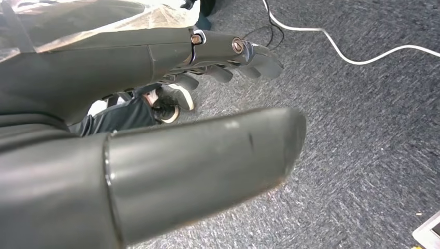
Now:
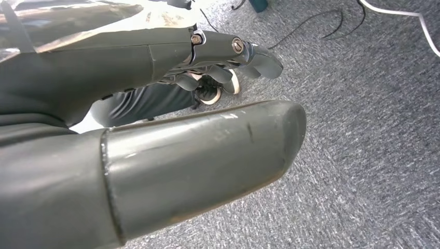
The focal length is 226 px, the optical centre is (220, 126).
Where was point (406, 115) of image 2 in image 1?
[327, 109]
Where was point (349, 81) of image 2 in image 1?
[283, 86]
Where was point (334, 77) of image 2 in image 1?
[272, 84]
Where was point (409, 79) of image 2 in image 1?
[326, 79]
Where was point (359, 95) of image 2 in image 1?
[292, 98]
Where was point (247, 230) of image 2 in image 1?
[215, 232]
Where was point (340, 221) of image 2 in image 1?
[289, 208]
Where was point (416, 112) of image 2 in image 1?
[334, 106]
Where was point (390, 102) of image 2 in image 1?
[315, 101]
